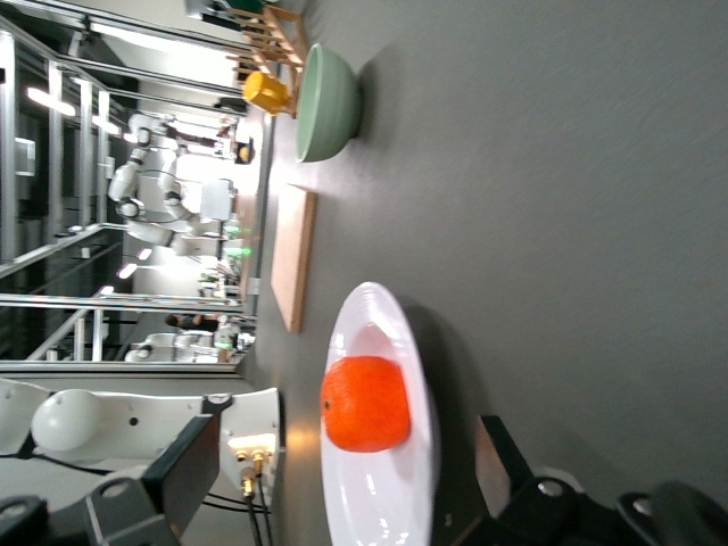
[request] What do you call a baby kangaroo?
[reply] A joey
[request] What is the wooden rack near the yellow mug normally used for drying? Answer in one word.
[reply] Dishes
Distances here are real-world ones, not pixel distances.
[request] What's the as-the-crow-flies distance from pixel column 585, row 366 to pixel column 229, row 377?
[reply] 52.3 in
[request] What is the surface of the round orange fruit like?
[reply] It has a slightly bumpy, dimpled peel.
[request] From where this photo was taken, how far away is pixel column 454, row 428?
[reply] 10.3 in
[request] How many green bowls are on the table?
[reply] Just one
